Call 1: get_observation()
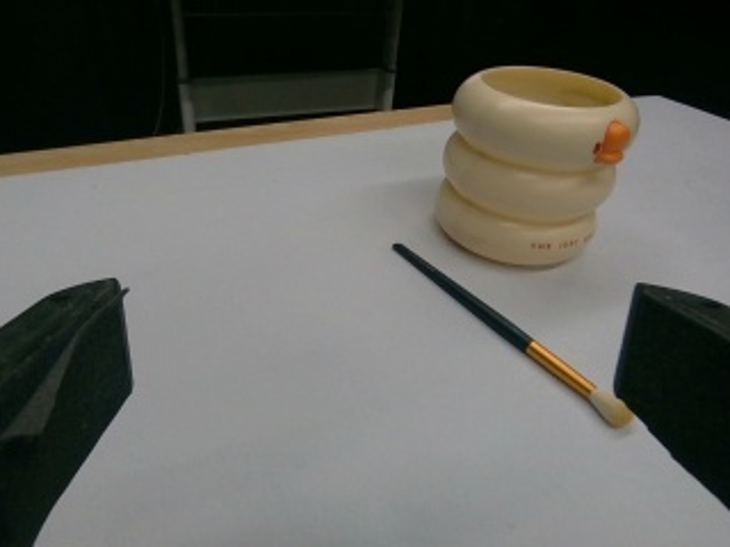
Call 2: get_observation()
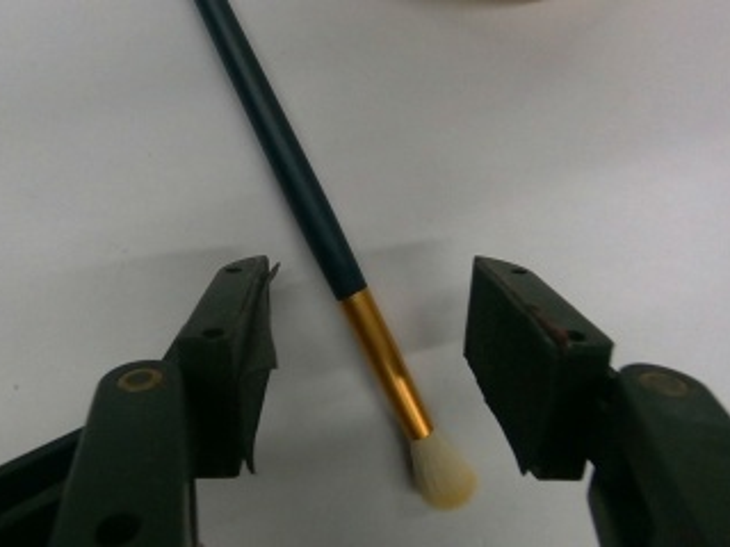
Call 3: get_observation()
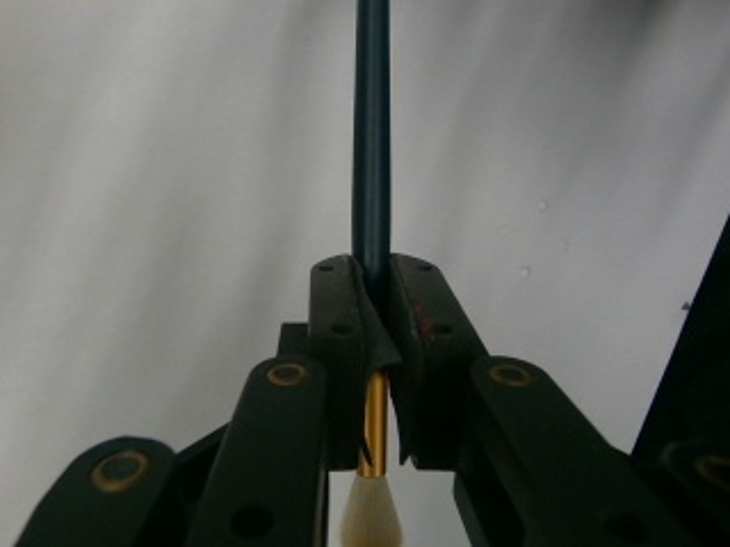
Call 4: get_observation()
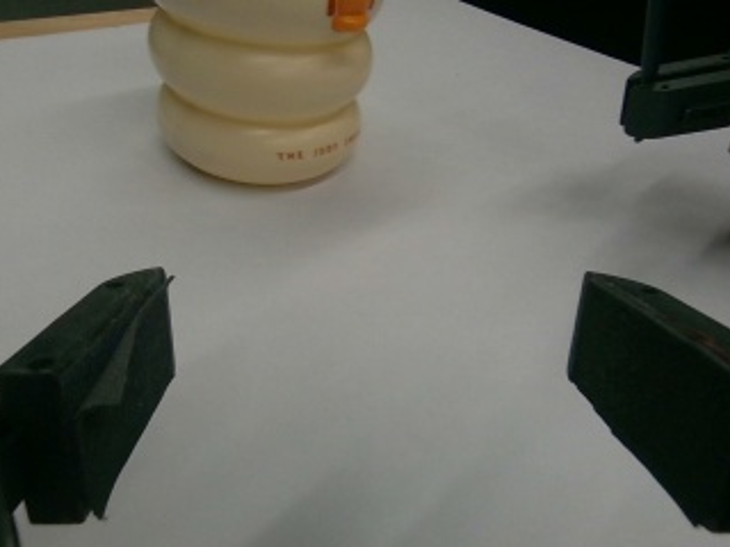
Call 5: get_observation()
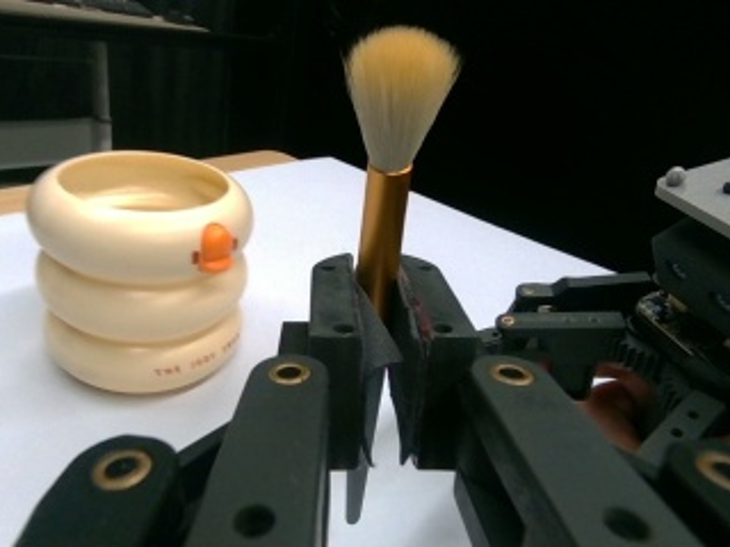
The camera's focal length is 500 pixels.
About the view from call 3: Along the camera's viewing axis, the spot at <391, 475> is 17 cm out.
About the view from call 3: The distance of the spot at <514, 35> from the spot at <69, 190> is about 15 cm.
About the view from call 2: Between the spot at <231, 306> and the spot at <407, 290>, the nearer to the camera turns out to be the spot at <231, 306>.
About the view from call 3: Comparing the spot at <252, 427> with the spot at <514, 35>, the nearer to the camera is the spot at <252, 427>.
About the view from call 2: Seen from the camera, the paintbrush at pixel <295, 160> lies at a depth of 11 cm.
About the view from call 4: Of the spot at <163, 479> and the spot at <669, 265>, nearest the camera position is the spot at <163, 479>.
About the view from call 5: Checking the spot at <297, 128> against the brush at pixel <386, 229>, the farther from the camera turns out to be the spot at <297, 128>.
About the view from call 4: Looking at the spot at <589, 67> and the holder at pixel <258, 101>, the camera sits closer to the holder at pixel <258, 101>.
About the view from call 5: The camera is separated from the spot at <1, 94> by 132 cm.
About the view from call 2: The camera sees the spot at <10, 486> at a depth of 6 cm.
